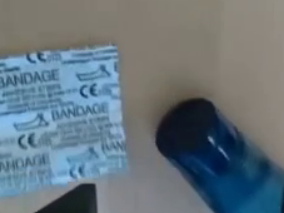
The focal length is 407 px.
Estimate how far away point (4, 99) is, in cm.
15.2
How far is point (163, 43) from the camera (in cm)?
16.2
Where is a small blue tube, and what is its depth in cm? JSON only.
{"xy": [223, 173], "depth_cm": 17.4}
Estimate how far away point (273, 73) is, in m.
0.18
